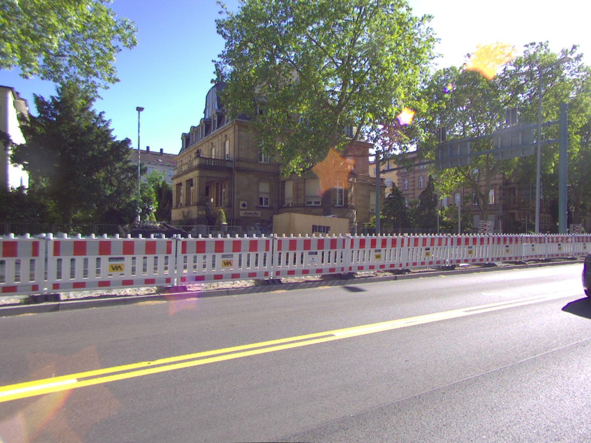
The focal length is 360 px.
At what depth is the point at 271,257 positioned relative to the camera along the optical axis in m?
21.7

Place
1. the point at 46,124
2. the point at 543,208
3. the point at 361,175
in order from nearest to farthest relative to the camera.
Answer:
the point at 46,124
the point at 361,175
the point at 543,208

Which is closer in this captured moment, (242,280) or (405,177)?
(242,280)

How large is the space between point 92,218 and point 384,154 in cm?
2083

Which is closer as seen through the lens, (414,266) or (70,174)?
(414,266)

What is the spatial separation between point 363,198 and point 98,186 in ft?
93.0

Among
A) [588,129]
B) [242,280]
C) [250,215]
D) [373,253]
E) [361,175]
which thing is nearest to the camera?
[242,280]

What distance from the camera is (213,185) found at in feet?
119

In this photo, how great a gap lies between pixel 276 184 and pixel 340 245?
2631 cm

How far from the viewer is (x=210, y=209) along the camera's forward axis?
121 ft

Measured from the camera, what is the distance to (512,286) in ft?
29.9

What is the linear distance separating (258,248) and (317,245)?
1.58 meters

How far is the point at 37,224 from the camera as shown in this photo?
20012 mm

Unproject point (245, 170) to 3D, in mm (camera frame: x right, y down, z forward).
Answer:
(-4649, -4527, 33409)

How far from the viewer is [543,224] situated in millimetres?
65302

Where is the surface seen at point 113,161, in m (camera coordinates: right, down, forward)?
(-11.37, -3.62, 22.12)

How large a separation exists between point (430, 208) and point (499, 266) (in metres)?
28.0

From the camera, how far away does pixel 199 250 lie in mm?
7436

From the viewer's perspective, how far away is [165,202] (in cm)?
4716

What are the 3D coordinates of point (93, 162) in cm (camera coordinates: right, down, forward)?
(-1232, -343, 2156)

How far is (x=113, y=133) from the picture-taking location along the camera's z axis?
23.7 metres

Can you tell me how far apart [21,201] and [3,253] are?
17.5m
